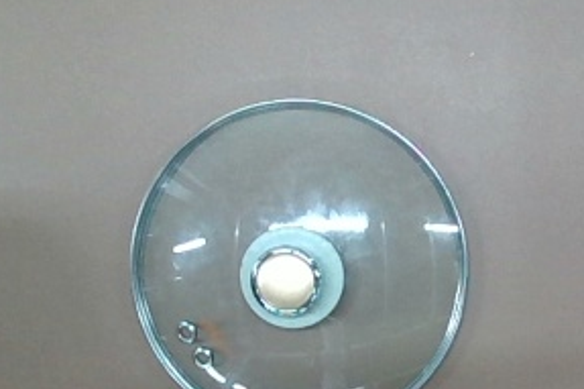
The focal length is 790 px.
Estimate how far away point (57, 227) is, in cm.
56.3
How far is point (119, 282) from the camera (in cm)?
56.8
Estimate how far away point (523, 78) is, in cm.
54.6
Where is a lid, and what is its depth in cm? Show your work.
Location: (300, 269)
Edges: (181, 150), (419, 387)
Apparent size = sqrt((419 - 181)**2 + (387 - 150)**2) = 336 px
True size ~ 23.8 cm
Distance = focal length * true size / apparent size = 790 * 23.8 / 336 = 56.0 cm
